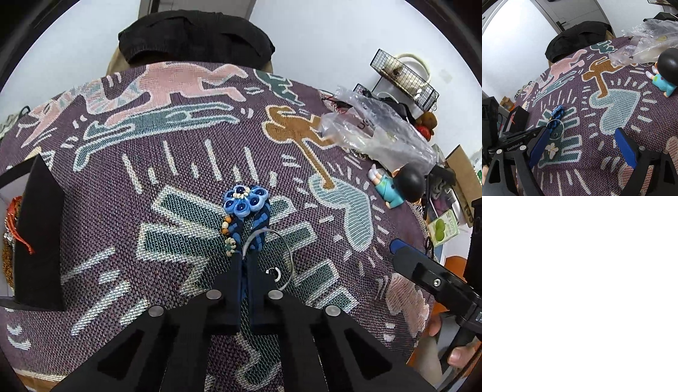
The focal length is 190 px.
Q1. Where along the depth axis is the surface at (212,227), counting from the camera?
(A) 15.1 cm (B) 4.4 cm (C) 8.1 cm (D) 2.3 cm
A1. (A)

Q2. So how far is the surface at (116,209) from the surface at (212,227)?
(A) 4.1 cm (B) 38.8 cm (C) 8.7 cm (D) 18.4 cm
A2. (C)

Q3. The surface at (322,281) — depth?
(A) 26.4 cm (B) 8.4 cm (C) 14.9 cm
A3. (C)

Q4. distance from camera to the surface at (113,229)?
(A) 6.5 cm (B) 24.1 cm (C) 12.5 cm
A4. (C)

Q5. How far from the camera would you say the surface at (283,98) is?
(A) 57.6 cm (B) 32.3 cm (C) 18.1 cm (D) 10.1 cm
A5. (B)

